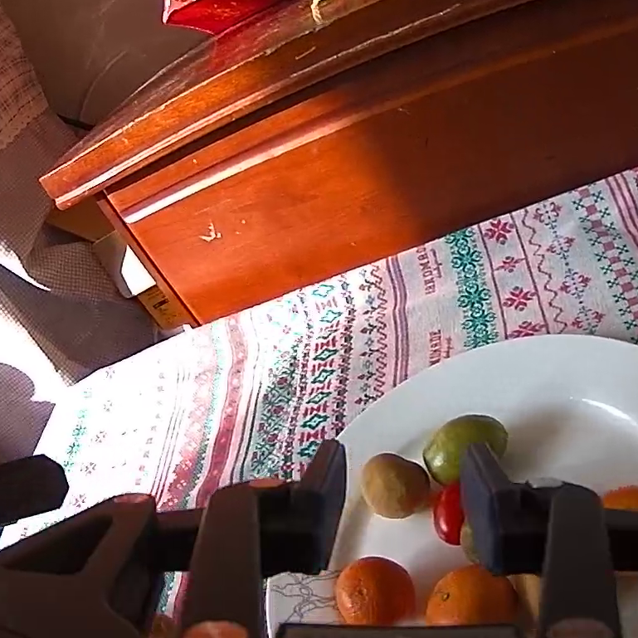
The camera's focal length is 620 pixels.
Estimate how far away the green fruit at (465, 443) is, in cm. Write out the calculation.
Actual size ≈ 3.6 cm
Edge pixels: (425, 466), (501, 424)
Size in pixels = sqrt((501 - 425)^2 + (466 - 424)^2) = 87 px
Depth = focal length * actual size / size in pixels = 620 * 3.6 / 87 = 25.7 cm
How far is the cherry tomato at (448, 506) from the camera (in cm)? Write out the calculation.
Actual size ≈ 2.3 cm
Edge pixels: (448, 485), (448, 543)
Size in pixels = 543 - 485 = 58 px
Depth = focal length * actual size / size in pixels = 620 * 2.3 / 58 = 24.6 cm
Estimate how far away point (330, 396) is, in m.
0.33
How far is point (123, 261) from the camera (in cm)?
58.7
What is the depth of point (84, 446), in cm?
41.2
